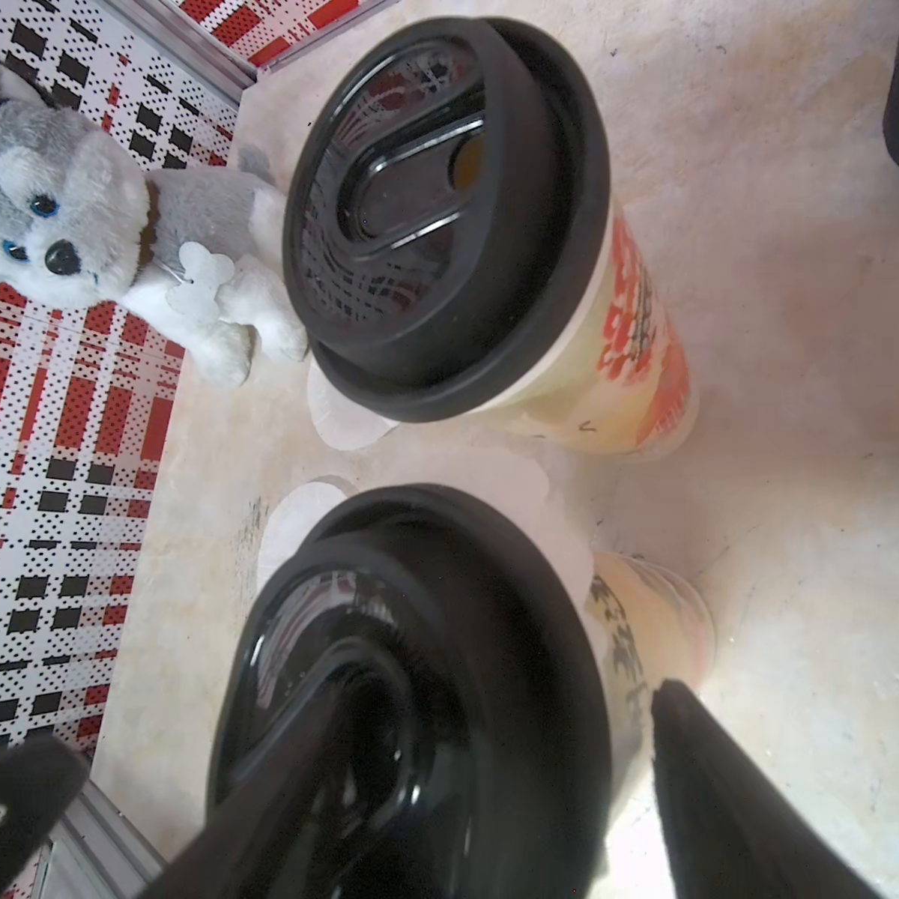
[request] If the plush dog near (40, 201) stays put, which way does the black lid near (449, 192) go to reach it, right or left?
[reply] left
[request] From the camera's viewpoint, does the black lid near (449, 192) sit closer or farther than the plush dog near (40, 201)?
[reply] closer
